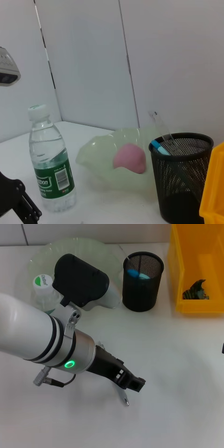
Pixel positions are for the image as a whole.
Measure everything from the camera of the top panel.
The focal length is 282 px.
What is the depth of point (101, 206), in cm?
45.9
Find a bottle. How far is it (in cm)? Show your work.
Position in the image: (50, 163)
Edges: (36, 105), (63, 211)
Apparent size = √((63 - 36)² + (211 - 105)²) = 109 px
True size ≈ 17.9 cm
Depth = focal length × true size / apparent size = 282 × 17.9 / 109 = 46.3 cm
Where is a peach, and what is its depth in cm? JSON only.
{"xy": [130, 156], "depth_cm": 52.7}
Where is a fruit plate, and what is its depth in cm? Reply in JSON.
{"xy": [95, 156], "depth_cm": 58.5}
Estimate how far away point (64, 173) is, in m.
0.457
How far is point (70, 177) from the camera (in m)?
0.472
